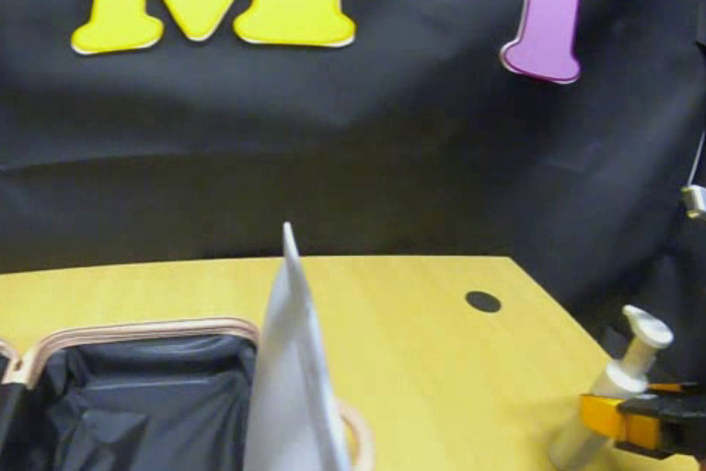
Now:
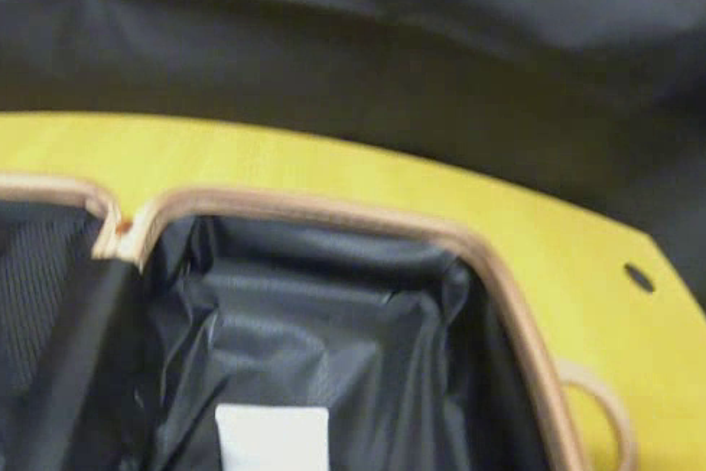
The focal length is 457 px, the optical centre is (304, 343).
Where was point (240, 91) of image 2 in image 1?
[109, 237]
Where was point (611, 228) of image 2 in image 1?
[456, 263]
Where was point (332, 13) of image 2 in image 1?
[153, 162]
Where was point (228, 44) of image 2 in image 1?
[89, 203]
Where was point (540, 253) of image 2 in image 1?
[364, 307]
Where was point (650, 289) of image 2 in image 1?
[496, 308]
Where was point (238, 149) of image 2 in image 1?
[118, 283]
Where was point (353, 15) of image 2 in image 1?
[168, 159]
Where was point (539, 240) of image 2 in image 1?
[363, 296]
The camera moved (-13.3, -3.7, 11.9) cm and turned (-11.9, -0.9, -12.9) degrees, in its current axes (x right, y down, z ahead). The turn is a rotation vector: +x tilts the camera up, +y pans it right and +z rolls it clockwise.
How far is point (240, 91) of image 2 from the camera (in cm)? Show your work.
Match in image 1: (109, 237)
Lens distortion: too large to triangulate
Depth by eye ≈ 39.9 cm
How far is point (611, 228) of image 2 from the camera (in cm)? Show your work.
Match in image 1: (456, 263)
Lens distortion: too large to triangulate
Depth by eye ≈ 51.1 cm
